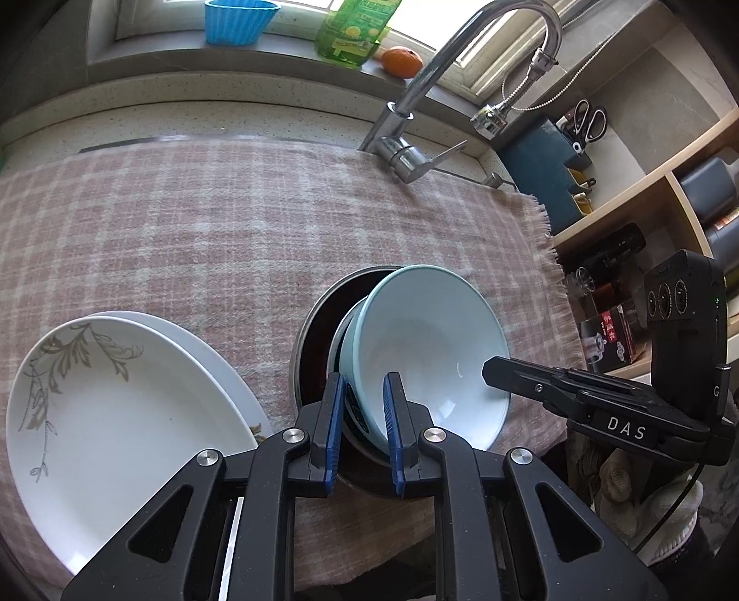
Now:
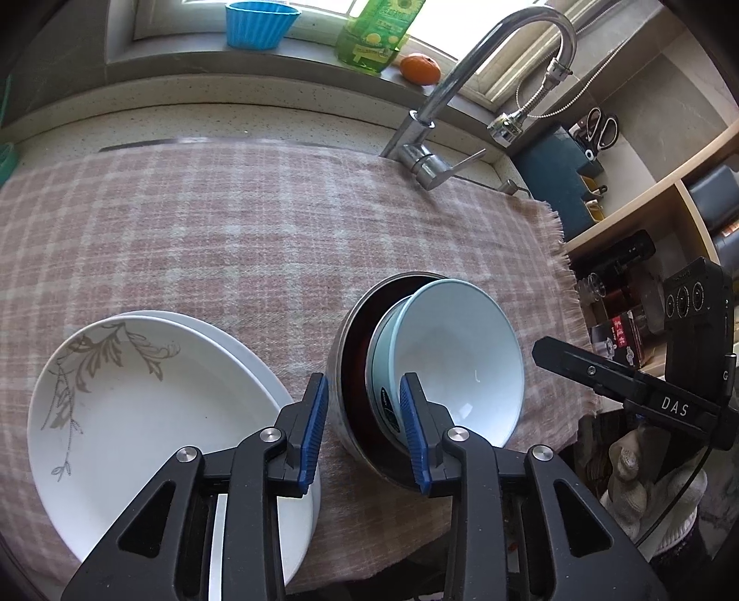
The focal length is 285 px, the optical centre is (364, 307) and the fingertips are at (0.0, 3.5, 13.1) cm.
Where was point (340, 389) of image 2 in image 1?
[299, 388]
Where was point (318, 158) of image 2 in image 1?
[293, 153]
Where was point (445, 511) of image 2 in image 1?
[427, 514]
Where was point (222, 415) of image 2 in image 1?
[185, 417]
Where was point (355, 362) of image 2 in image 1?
[320, 359]
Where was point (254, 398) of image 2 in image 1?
[213, 399]
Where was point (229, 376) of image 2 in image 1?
[190, 377]
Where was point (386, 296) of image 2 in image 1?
[355, 290]
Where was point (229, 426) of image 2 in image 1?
[193, 428]
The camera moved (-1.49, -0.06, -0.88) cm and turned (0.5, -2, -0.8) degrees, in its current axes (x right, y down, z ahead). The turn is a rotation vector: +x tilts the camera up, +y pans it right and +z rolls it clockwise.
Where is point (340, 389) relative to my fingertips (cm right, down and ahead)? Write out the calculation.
Match in image 1: (299, 388)
Lens distortion: too large to triangulate
Depth ≈ 13.1 cm
Right of the camera = (x - centre x) × depth / focal length = (340 - 364) × 13.1 / 285 = -1.1 cm
Down from the camera = (y - centre y) × depth / focal length = (389 - 307) × 13.1 / 285 = 3.8 cm
From the fingertips = (right, down, depth) - fingertips = (-1.1, 3.8, 13.1) - (0.0, 3.5, 13.1) = (-1.1, 0.3, 0.0) cm
Between the fingers? yes
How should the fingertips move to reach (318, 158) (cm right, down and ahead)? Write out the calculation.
Match in image 1: (293, 153)
Lens distortion: too large to triangulate
Depth ≈ 28.6 cm
Right of the camera ≈ -5.2 cm
Down from the camera ≈ -16.7 cm
From the fingertips = (right, down, depth) - fingertips = (-5.2, -16.7, 28.6) - (0.0, 3.5, 13.1) = (-5.2, -20.2, 15.5) cm
Between the fingers? no
